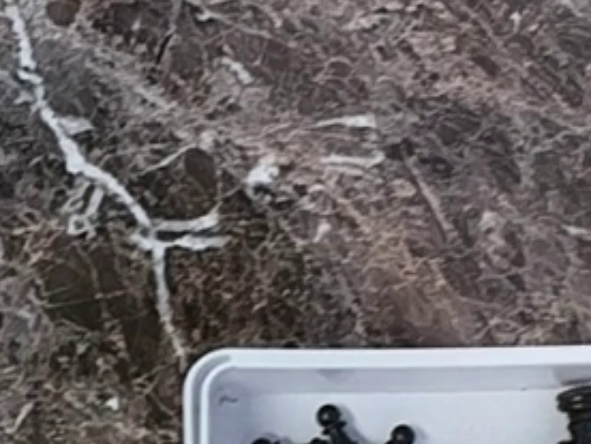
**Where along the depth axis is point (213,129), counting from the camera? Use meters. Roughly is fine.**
0.28 m

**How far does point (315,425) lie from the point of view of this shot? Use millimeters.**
233 mm

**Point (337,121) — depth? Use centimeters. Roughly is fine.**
29 cm

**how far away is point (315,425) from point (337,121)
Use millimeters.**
117 mm

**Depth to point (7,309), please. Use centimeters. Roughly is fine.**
24 cm

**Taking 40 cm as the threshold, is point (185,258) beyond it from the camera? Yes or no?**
no

